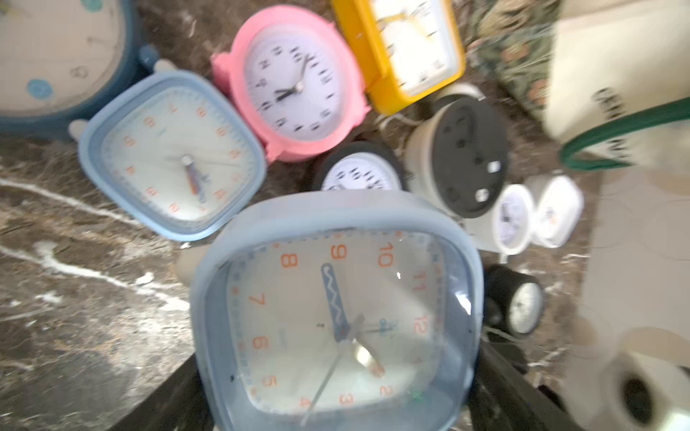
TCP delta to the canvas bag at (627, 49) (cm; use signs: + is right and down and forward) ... (27.6, -11.7, 21.3)
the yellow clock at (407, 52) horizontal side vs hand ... right
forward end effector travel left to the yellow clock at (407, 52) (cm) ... 22.3
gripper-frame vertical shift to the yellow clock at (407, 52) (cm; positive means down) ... -11.5
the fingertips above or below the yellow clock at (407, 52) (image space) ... below
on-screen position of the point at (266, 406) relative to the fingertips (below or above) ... below
